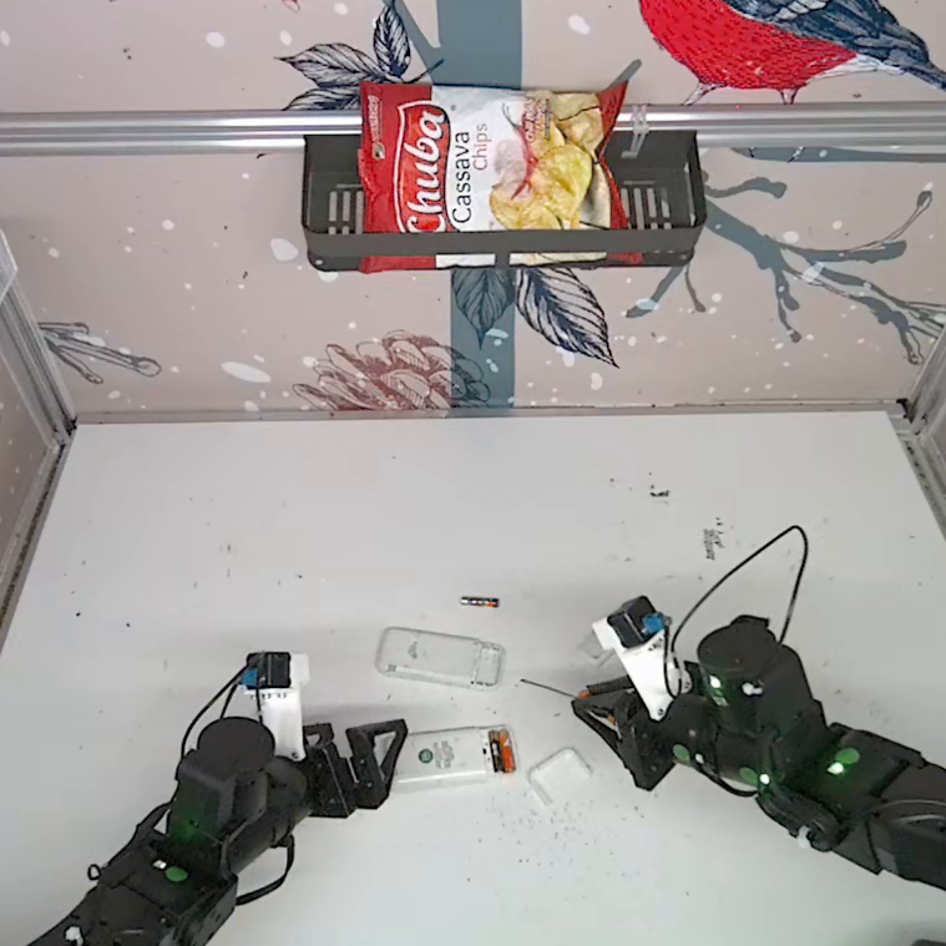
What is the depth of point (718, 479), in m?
1.169
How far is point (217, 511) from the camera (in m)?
1.146
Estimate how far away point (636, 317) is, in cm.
117.6
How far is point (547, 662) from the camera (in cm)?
99.3
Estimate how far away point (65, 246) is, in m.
1.087
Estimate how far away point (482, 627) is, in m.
1.021
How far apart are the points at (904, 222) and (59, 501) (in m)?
1.093
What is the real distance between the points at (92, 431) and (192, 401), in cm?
14.0
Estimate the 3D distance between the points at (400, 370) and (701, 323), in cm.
40.2
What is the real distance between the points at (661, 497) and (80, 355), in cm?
78.5
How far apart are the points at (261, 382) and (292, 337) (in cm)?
8.6
